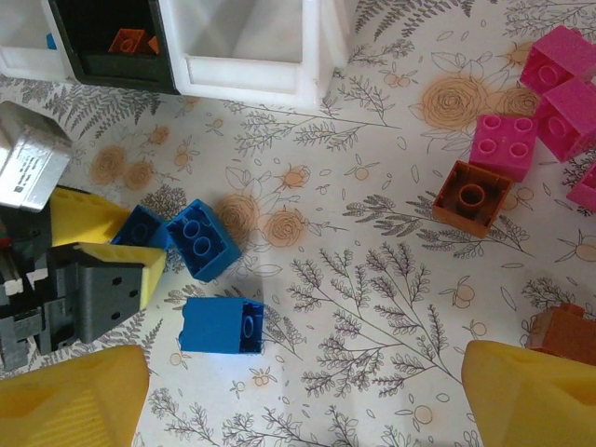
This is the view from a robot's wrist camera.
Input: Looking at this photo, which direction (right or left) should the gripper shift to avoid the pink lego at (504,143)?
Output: left
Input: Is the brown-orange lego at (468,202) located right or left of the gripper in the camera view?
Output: right
